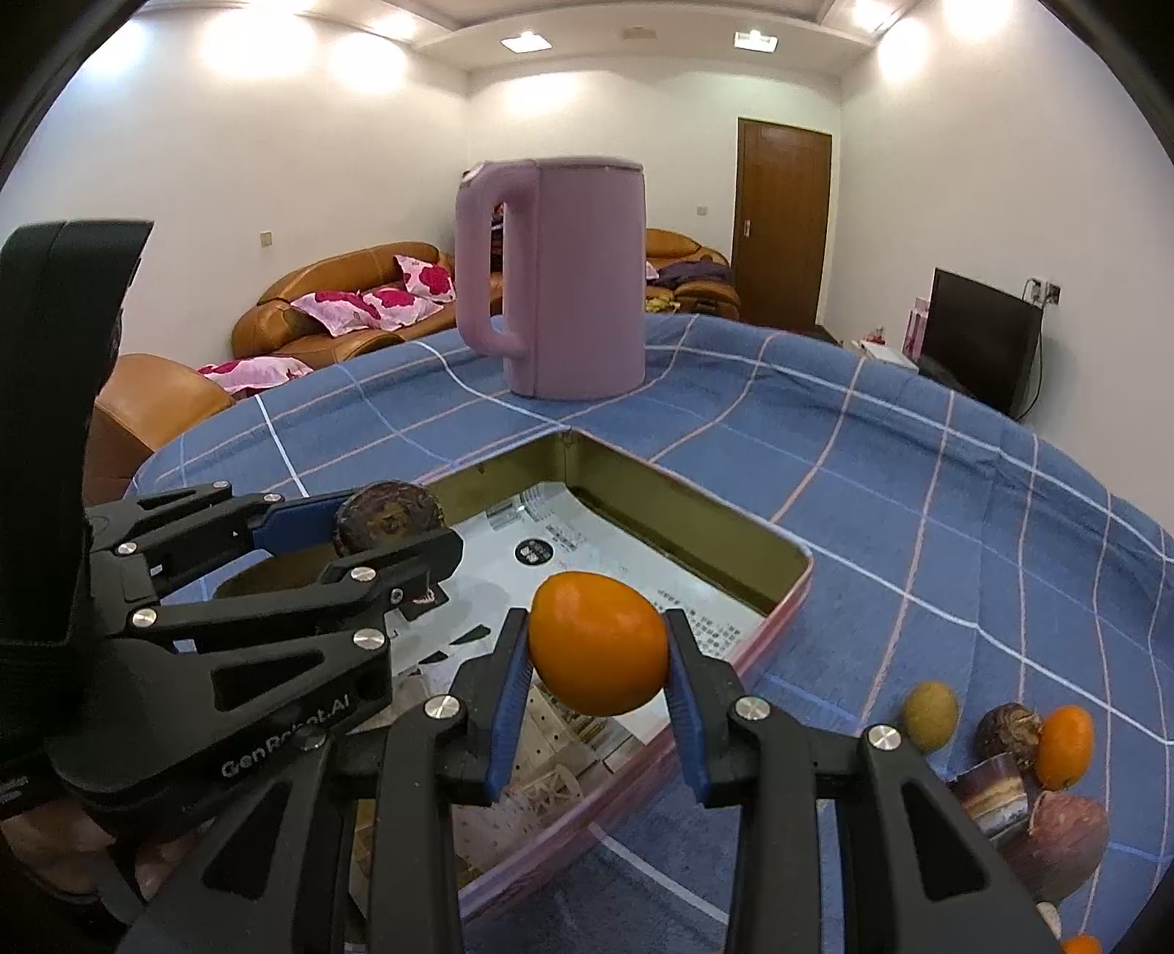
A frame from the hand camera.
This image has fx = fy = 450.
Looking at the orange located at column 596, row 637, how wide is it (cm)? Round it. 3 centimeters
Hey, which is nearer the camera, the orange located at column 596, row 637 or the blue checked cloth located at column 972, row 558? The orange
